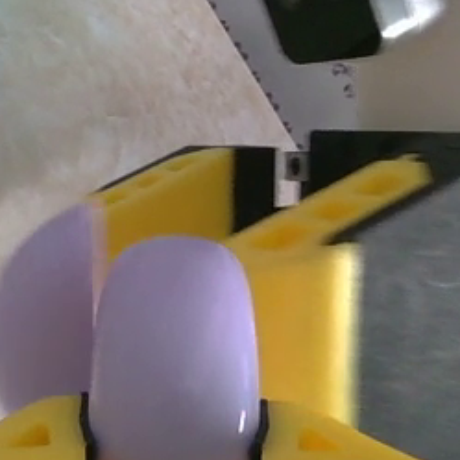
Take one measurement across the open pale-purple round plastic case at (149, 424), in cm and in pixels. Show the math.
Real size ~ 2.0 cm
Edge pixels: (85, 424), (265, 424)
Size in the image = 265 - 85 = 180 px
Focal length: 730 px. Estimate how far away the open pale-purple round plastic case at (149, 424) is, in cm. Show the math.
Depth = focal length * real size / size in the image = 730 * 2.0 / 180 = 8.1 cm
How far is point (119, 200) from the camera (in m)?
0.180
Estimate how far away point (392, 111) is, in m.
0.190
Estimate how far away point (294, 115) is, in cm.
72.3
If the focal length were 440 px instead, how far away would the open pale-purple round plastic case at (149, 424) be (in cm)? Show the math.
Depth = focal length * real size / size in the image = 440 * 2.0 / 180 = 4.9 cm
